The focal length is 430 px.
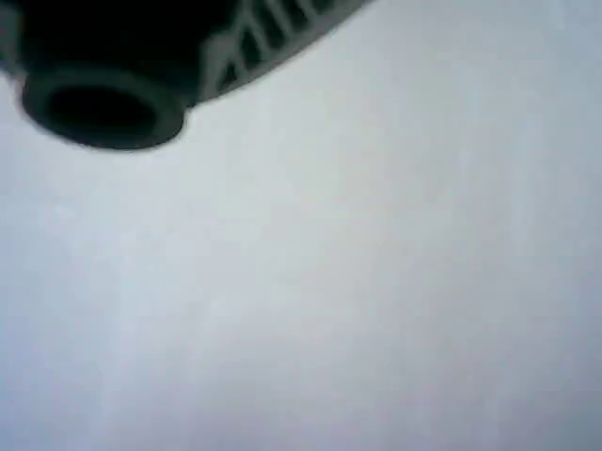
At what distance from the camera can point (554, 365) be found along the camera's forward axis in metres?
0.239

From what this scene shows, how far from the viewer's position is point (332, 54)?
206mm

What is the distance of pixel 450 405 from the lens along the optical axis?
9.79 inches

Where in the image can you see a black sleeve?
(104, 107)

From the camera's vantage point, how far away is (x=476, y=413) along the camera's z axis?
0.818 ft
